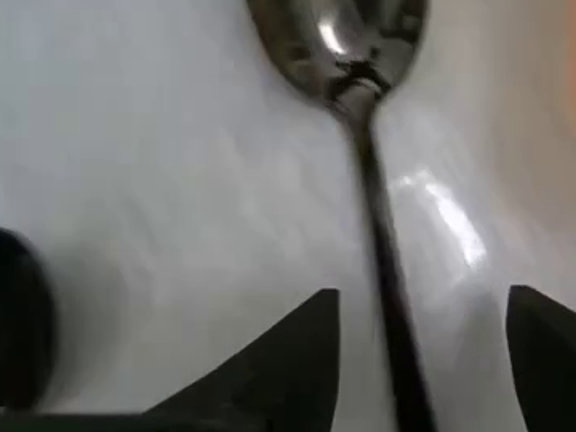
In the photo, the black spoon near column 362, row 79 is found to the left of the gripper.
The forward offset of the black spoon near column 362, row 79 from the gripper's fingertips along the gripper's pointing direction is 3 centimetres.
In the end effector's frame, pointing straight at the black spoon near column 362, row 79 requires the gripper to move up.
